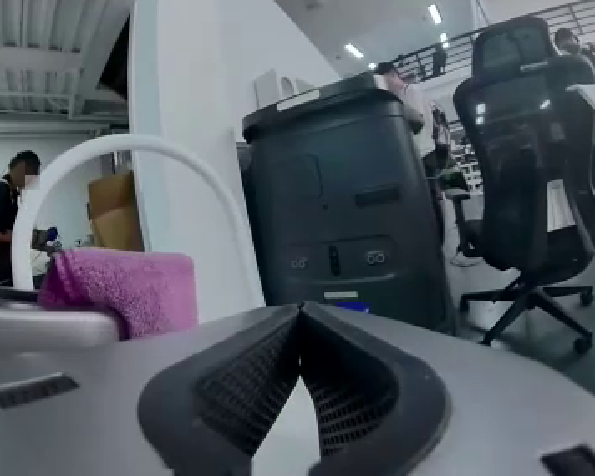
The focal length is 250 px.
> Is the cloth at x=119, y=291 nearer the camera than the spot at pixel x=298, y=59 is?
Yes
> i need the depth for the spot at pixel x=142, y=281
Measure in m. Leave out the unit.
0.105
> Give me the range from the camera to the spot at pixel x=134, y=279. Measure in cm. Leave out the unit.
10.2
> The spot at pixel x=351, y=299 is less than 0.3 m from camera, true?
No
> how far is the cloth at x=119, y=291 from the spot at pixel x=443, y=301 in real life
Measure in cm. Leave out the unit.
77.7
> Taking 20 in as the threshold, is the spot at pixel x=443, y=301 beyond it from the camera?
Yes
